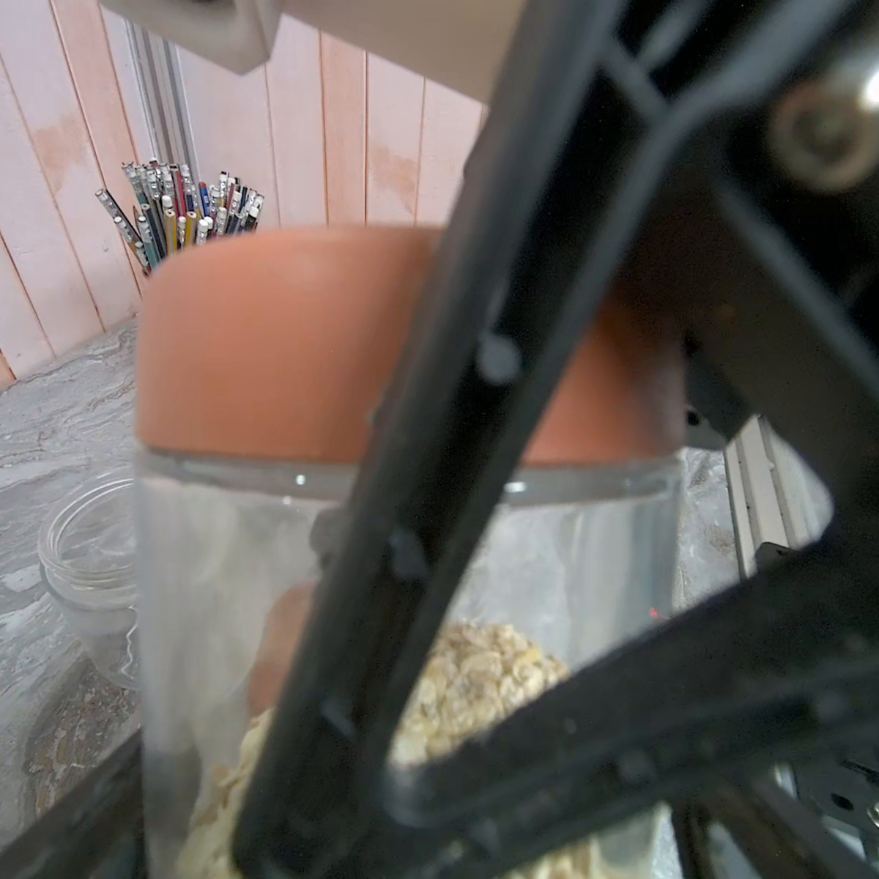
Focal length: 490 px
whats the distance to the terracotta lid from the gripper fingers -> Distance from the fingertips to the terracotta lid: 7.6 centimeters.
